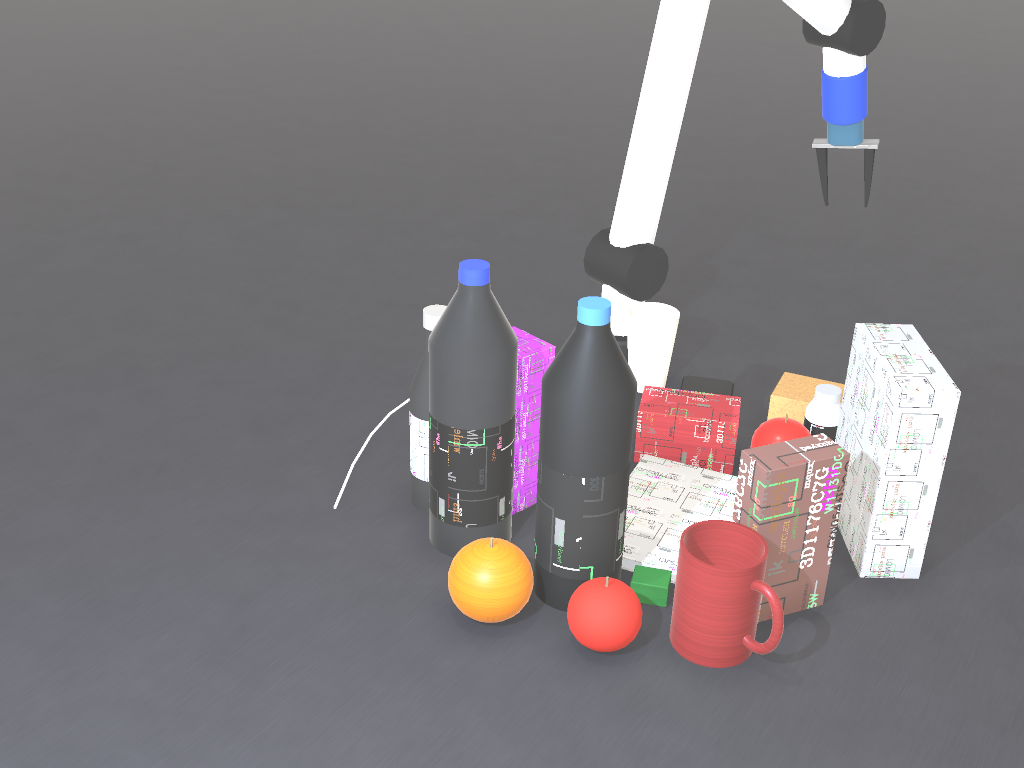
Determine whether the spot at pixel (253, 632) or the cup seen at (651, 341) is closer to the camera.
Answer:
the spot at pixel (253, 632)
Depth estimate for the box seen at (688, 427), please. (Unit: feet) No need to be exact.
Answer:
5 feet
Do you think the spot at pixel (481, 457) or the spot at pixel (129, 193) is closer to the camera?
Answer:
the spot at pixel (481, 457)
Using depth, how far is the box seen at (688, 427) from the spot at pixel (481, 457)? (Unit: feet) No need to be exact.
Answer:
1 foot
